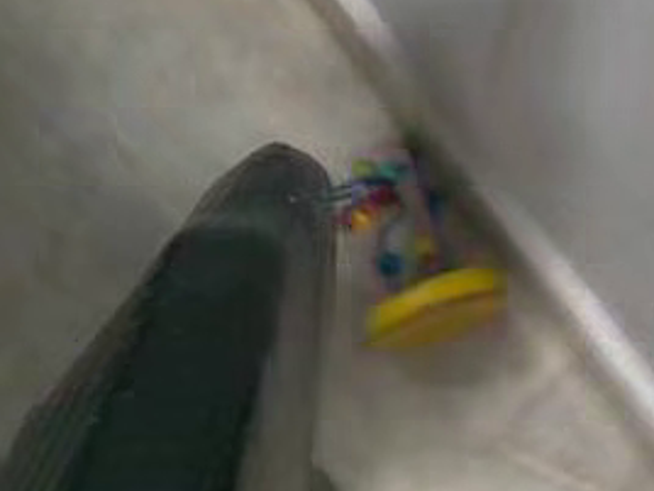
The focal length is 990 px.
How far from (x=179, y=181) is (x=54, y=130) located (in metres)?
0.090

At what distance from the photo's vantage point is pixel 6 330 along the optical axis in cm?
66.9

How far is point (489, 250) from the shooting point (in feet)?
1.884

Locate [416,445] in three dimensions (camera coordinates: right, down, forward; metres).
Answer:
(0.060, 0.130, 0.671)

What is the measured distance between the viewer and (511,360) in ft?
2.190

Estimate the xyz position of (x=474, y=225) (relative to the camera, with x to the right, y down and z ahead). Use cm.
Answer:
(8.6, -1.3, 56.9)

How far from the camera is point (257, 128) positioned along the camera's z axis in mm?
675

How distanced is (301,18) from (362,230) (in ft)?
0.497

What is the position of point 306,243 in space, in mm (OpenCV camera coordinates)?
(-2, 0, 85)

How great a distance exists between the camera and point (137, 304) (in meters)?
0.073

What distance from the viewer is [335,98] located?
0.671 m

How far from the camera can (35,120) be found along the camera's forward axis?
0.677 m

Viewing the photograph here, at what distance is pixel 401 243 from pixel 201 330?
600 millimetres

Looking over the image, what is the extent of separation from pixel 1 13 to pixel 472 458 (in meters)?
0.436

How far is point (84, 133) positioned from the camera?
26.67 inches

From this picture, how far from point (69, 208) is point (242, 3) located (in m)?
0.179

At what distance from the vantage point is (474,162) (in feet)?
1.822

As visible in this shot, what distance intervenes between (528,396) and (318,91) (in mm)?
251
